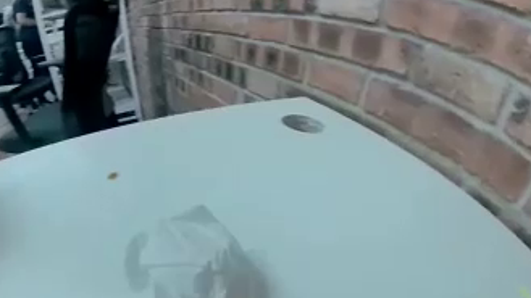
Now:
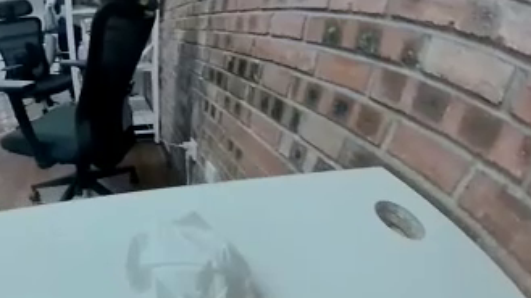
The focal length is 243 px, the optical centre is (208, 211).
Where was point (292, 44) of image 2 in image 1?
[231, 14]
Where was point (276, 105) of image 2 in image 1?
[227, 68]
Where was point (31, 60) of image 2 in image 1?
[10, 68]
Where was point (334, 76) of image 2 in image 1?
[263, 34]
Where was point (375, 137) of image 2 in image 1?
[297, 75]
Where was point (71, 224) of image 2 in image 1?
[69, 150]
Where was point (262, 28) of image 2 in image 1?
[208, 5]
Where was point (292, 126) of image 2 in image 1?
[241, 83]
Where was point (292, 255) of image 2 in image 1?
[205, 144]
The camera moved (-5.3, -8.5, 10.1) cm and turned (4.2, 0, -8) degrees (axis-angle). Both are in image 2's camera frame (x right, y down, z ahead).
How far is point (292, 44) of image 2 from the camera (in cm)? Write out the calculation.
In image 1: (231, 14)
Lens distortion: too large to triangulate
Estimated depth ~ 43.0 cm
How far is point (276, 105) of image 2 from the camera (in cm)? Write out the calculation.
In image 1: (227, 68)
Lens distortion: too large to triangulate
Estimated depth ~ 52.5 cm
